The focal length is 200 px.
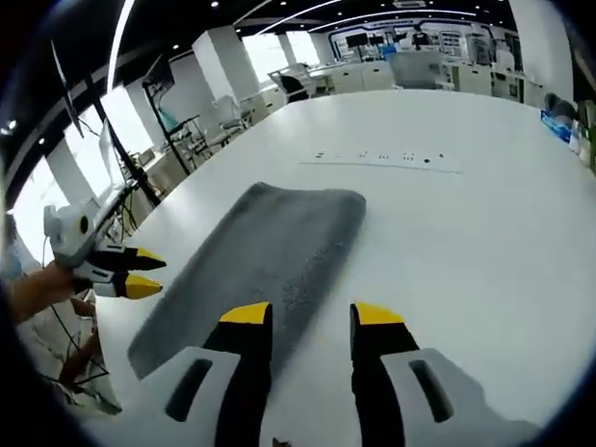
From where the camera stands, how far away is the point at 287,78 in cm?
202.5

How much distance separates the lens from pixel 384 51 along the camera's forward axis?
2.01 metres

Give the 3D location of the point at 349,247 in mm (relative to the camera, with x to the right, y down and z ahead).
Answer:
(52, 25, 205)

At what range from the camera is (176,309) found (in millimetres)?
209

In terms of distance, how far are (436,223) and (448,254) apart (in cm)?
4.2

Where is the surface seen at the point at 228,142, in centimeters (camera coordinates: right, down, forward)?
(-109.0, -125.4, 287.3)

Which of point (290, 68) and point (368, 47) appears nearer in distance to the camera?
point (290, 68)

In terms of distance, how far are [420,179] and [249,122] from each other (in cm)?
382.3

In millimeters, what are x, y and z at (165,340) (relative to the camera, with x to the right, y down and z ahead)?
(-163, 144, 179)

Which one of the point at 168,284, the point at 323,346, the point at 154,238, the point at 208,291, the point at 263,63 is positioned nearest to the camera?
the point at 323,346

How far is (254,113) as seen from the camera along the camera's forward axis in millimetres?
3514

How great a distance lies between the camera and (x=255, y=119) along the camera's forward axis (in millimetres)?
3587

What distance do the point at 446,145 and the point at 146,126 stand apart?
16.246ft

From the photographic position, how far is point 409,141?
31.6cm

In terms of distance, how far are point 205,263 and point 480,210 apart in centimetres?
35.3

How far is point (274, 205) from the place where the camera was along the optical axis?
28.5cm

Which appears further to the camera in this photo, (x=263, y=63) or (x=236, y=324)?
(x=263, y=63)

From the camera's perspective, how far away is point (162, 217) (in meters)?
0.46

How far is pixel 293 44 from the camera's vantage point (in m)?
4.33

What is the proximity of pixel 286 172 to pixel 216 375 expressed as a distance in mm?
352

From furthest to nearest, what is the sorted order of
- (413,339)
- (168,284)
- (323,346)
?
(168,284) → (323,346) → (413,339)

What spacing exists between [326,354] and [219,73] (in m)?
4.61

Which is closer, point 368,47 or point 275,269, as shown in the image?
point 275,269
